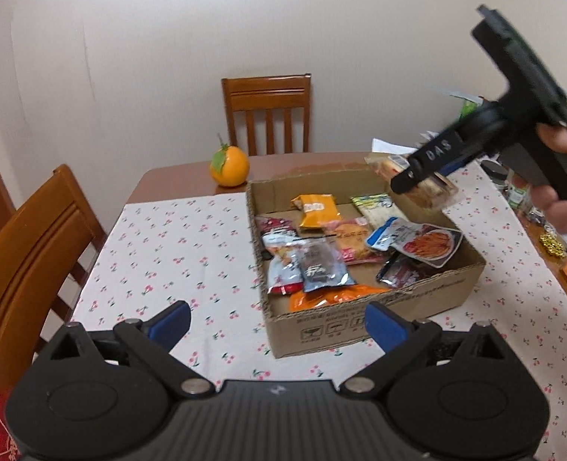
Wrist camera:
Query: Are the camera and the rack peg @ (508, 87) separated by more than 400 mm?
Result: no rack peg visible
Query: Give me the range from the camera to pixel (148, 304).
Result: 312 mm
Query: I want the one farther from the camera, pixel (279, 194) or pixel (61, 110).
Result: pixel (61, 110)
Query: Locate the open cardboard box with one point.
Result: (341, 329)
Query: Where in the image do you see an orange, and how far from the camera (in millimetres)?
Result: (229, 166), 499 mm
